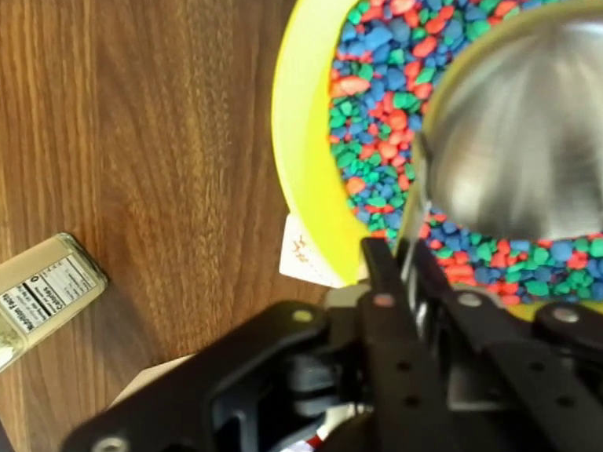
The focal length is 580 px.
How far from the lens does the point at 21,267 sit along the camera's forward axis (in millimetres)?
293

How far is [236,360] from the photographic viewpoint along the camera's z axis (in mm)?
107

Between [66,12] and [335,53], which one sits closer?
[335,53]

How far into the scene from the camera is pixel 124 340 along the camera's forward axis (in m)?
0.35

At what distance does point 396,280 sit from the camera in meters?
0.14

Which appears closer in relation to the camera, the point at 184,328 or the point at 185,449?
the point at 185,449

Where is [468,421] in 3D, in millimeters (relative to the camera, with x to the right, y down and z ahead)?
(28, 32, 97)

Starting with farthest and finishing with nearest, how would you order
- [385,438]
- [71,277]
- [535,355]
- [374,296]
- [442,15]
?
[71,277] → [442,15] → [374,296] → [535,355] → [385,438]

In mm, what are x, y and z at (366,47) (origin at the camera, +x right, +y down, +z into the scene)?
(24, -66, 212)

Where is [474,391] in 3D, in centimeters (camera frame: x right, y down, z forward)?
(3.5, 3.4, 12.0)

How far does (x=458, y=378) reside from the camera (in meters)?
0.13

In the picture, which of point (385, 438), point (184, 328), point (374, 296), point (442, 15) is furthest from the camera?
point (184, 328)

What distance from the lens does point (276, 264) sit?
11.91 inches

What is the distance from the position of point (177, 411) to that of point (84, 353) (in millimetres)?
298

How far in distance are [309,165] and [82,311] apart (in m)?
0.20

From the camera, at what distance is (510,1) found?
0.20m

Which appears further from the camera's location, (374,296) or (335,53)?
(335,53)

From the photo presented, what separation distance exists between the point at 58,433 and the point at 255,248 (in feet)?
0.71

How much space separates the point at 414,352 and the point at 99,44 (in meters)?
0.25

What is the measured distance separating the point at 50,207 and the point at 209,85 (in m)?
0.13

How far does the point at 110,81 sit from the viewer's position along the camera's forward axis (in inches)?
11.50

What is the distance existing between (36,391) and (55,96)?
0.21 meters

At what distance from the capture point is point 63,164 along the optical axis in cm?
31.7
